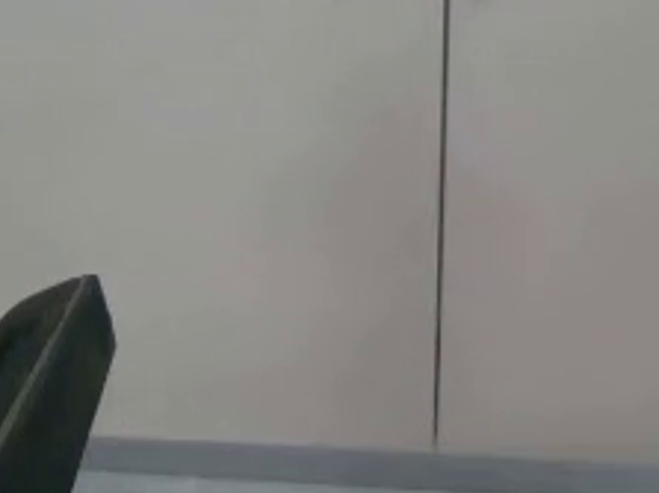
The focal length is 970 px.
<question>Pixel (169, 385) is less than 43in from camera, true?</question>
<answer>Yes</answer>
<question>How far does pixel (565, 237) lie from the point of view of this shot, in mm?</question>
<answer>672mm</answer>
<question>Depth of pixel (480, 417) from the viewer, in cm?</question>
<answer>80cm</answer>
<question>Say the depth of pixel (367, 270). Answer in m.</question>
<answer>0.71m</answer>
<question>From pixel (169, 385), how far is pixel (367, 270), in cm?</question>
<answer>22cm</answer>
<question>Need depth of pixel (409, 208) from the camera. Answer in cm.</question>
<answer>67cm</answer>
